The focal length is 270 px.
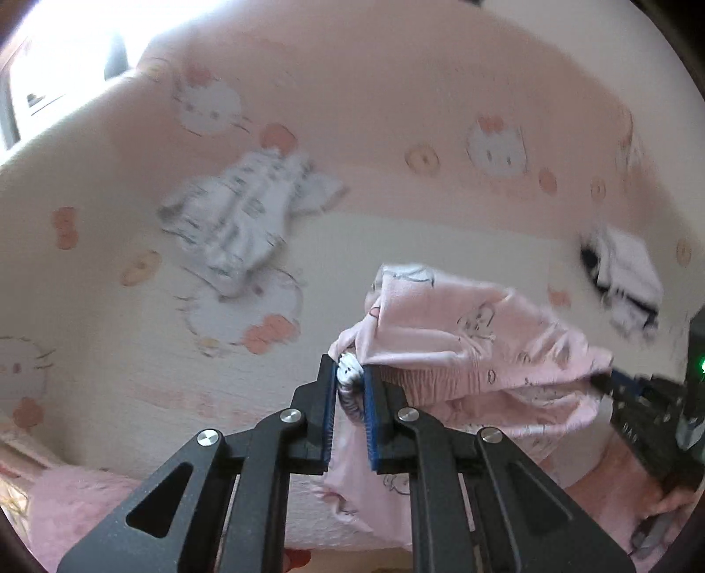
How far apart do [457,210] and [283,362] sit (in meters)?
0.33

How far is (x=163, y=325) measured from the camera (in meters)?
0.22

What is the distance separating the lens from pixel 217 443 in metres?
0.06

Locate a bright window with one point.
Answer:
[57,66]

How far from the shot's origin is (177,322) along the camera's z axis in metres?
0.23

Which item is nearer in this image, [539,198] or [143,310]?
[143,310]

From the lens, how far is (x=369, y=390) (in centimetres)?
9.1

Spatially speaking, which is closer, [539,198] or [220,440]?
[220,440]

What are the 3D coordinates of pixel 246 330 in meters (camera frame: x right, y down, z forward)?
(-0.093, 0.032, 0.228)

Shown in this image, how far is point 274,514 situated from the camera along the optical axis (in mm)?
41

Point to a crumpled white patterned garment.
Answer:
(247, 212)

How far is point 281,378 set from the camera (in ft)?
0.68

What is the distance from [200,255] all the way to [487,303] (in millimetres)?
286

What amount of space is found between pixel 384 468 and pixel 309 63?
517 mm

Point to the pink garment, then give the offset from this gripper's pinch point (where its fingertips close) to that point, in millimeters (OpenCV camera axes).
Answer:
(476, 353), offset (63, -6, -9)

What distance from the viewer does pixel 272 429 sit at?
0.07 meters

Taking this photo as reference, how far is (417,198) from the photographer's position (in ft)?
1.26

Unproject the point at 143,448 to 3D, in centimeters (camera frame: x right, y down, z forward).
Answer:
(-17.1, 12.8, 14.7)

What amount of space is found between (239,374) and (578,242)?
0.59 meters

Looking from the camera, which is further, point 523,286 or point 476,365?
point 523,286
